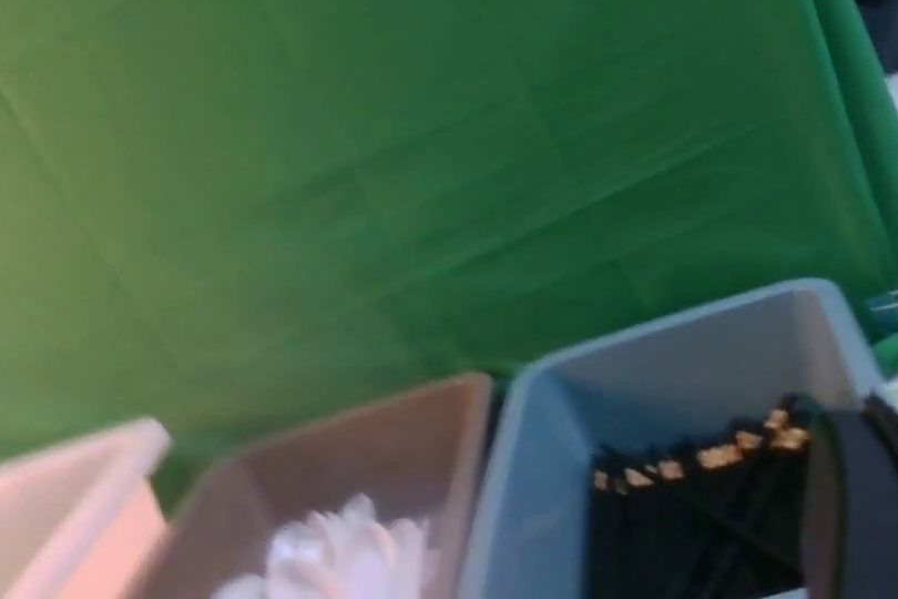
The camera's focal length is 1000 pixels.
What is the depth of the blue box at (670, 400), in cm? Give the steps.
Actual size ≈ 27.9 cm
Endpoints: (470, 541), (835, 286)
Size in the image = √((835 - 470)² + (541 - 286)²) = 445 px
Depth = focal length · actual size / size in the image = 1000 · 27.9 / 445 = 62.7 cm
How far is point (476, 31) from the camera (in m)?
0.658
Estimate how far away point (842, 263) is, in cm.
70.9
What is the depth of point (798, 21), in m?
0.647
